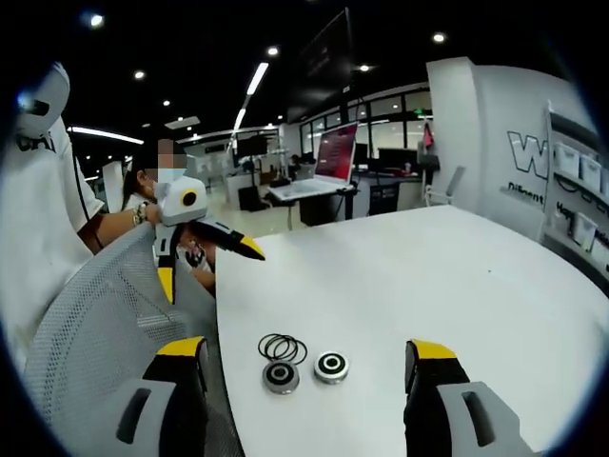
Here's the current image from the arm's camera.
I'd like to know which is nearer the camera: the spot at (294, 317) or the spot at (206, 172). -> It's the spot at (294, 317).
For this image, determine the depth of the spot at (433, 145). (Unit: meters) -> Roughly 1.78 m from the viewpoint.
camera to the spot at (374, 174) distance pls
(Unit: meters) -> 1.92 m from the camera.
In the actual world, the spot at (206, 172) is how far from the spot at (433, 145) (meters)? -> I'd say 4.25 m.
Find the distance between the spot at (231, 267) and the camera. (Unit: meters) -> Depth: 0.44 m.
